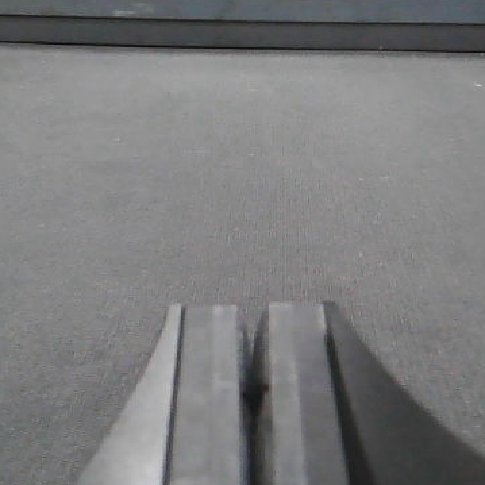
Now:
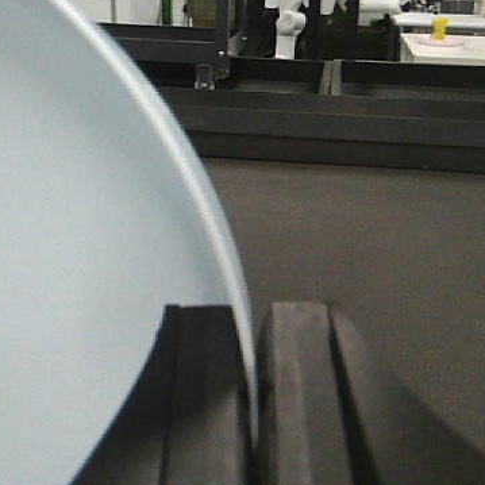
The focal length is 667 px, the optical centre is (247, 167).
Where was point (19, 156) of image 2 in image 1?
out of view
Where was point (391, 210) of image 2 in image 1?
[346, 79]
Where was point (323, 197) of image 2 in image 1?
[278, 73]
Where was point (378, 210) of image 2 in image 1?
[334, 80]
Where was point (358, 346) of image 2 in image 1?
on the gripper
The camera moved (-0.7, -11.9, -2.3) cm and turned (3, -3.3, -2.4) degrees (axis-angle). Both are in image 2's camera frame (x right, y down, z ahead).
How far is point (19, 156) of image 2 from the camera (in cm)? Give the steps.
Same point in image 1: out of view, so can't triangulate
Estimated depth ≈ 13.7 cm
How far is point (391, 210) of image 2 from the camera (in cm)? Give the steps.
Same point in image 1: (346, 79)
Lens distortion: small
Corrected for the turn = (346, 79) rotated by (-3, 3.3, 2.4) degrees = (388, 119)
Shift in y = 119 - 210 = -91 px
Pixels from centre = 119 - 167 = -48 px
Depth = (focal length × move down - pixels from centre × move ahead) / shift = (667 × (-11.9) - (-48) × (-2.3)) / (-91) = (-7937.3 - 110.4) / (-91) = -8047.7 / (-91) = 88.4 cm
